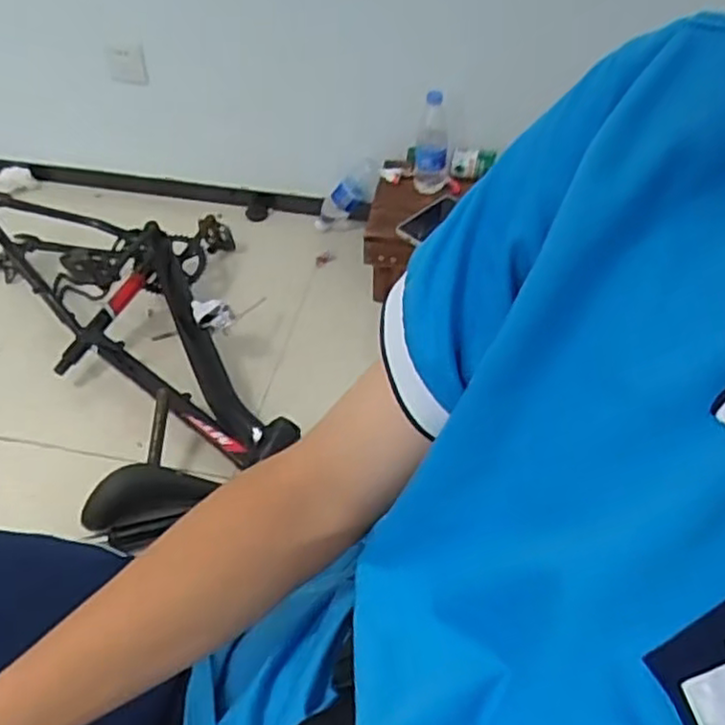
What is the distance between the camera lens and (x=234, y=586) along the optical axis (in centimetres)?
37.7

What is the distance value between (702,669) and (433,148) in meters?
1.351

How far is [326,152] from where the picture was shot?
1.668 metres

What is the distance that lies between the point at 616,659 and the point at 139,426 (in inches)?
45.98

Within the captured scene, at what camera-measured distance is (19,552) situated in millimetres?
589

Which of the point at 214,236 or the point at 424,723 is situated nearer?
the point at 424,723

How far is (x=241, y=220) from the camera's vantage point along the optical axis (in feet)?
5.640

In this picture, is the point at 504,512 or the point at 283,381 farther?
the point at 283,381

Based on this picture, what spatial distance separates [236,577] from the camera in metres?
0.377

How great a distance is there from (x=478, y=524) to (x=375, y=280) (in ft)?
4.099

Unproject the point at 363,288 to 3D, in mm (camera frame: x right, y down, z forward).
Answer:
(3, -167, 1560)

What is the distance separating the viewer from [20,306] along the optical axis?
1.515m

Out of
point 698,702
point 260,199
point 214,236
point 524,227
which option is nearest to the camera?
point 698,702

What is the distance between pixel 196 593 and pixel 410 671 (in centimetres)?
12.2

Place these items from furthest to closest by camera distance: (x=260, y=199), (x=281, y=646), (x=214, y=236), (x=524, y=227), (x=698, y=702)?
(x=260, y=199)
(x=214, y=236)
(x=281, y=646)
(x=524, y=227)
(x=698, y=702)

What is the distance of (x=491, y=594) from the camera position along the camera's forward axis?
306 mm

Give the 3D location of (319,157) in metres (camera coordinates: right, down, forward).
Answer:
(-0.103, -0.496, 1.684)

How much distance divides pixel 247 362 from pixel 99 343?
0.290m

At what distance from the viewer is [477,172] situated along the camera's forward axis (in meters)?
1.527

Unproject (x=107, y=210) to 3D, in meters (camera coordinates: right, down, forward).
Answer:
(-0.661, -0.395, 1.804)

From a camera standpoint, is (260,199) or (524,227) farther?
(260,199)

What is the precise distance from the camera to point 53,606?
0.542 m

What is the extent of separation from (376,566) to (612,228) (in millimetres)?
209
